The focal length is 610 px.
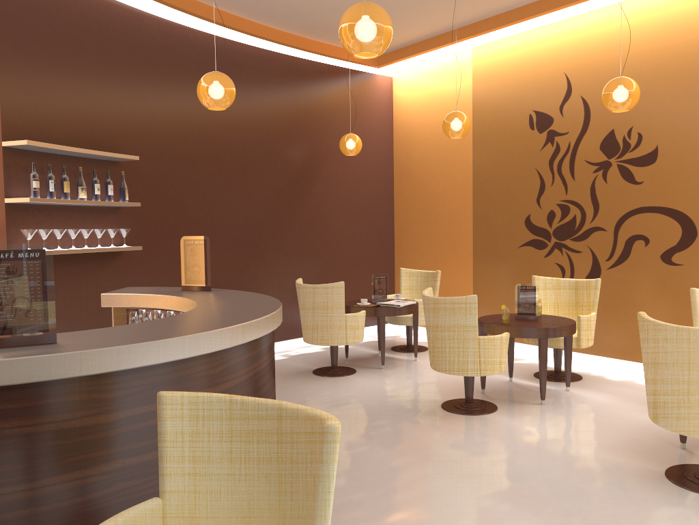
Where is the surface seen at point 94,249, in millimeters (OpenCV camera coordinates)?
(-2265, -112, 5377)

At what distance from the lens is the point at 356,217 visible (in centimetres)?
872

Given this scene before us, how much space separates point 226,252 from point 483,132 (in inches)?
142

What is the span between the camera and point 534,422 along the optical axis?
4787mm

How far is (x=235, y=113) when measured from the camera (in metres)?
7.24

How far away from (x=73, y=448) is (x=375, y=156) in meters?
7.07

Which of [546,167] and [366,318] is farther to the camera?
[366,318]

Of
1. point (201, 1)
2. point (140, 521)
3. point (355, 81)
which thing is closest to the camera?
point (140, 521)

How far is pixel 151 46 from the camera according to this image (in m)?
6.27

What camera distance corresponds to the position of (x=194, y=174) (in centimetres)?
680

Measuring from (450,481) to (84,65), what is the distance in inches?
188

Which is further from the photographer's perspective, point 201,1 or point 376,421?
point 201,1

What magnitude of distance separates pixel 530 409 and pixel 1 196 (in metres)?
4.67

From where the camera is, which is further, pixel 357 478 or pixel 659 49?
pixel 659 49

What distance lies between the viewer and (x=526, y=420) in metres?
4.86

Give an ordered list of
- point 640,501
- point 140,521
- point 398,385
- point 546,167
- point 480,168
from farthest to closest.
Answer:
point 480,168 → point 546,167 → point 398,385 → point 640,501 → point 140,521

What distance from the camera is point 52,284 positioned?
98.2 inches

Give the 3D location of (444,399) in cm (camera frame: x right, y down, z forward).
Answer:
(85, 124, 547)

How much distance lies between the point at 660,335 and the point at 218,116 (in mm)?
5304

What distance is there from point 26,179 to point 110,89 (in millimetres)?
1345

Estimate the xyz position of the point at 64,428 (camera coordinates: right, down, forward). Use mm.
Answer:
(-1112, 646, 2362)

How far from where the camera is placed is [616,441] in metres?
4.36

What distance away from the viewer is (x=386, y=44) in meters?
3.28
